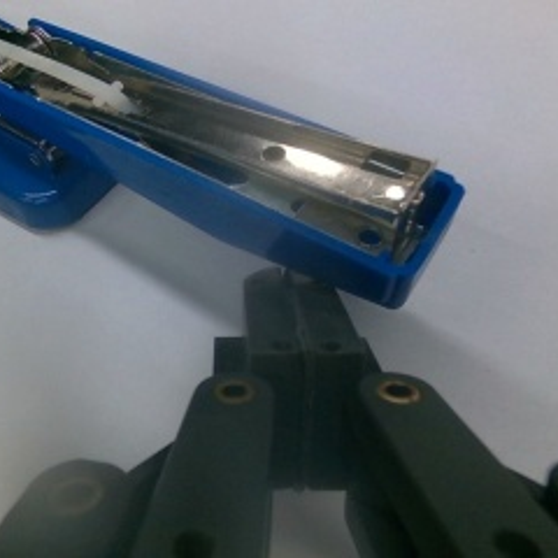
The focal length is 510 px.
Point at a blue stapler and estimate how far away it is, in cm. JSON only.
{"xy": [31, 112], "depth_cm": 11.3}
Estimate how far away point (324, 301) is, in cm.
8.8
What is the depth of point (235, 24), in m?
0.178
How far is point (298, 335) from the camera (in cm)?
7.7
